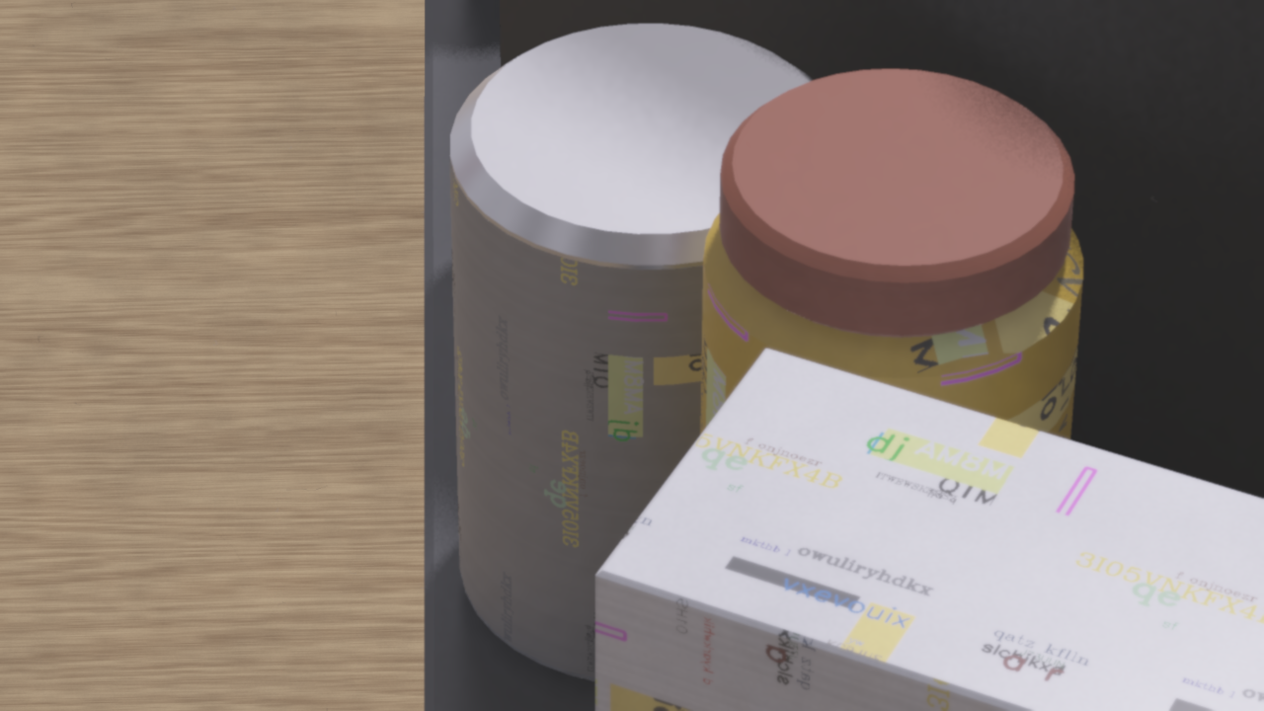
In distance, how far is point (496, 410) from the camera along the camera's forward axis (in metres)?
0.915

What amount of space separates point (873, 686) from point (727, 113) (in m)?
0.210

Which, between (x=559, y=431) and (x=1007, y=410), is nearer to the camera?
(x=1007, y=410)

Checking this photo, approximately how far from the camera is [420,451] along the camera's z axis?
2.294 m

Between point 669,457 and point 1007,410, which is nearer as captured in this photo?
point 1007,410

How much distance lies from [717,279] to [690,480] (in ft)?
0.285

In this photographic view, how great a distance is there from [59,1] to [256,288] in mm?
273

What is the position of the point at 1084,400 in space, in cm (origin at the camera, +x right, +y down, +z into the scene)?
(8.7, 0.9, 94.6)

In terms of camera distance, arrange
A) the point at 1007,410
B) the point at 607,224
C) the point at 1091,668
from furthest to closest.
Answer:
1. the point at 607,224
2. the point at 1007,410
3. the point at 1091,668

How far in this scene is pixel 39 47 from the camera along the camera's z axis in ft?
8.365

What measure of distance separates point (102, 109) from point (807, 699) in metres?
1.814

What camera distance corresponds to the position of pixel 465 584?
3.147 ft

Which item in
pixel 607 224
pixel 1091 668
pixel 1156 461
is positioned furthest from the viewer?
pixel 1156 461

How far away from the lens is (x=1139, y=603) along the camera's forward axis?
0.726 meters

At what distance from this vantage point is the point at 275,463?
7.504 feet

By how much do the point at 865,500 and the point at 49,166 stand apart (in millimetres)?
1759

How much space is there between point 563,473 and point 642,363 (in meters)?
0.033

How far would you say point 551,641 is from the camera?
3.084 ft

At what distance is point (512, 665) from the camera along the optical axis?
95.1cm

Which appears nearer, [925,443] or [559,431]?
[925,443]

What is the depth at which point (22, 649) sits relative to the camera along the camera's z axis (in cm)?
218.6

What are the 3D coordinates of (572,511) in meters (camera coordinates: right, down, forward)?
(-0.011, 0.029, 0.917)

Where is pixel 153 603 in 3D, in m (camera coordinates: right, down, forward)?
(-0.216, 0.112, 2.210)
